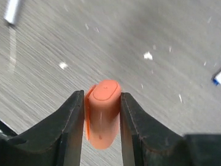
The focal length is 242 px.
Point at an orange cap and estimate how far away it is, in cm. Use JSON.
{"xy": [100, 117], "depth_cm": 13.1}
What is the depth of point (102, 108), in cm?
12.8
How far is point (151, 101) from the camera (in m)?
0.300
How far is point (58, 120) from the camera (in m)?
0.095
